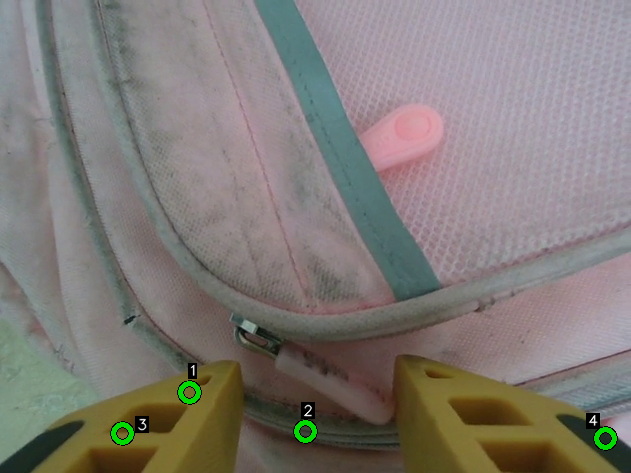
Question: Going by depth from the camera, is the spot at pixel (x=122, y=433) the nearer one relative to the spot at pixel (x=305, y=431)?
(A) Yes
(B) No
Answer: A

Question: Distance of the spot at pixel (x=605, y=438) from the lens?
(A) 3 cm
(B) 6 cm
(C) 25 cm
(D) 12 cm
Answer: B

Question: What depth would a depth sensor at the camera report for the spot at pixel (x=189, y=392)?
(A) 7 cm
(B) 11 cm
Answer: A

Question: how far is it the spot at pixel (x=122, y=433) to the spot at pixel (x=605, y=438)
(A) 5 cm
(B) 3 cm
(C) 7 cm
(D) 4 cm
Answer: C

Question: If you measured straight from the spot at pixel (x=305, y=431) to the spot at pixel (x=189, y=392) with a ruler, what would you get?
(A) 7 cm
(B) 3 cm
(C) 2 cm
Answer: B

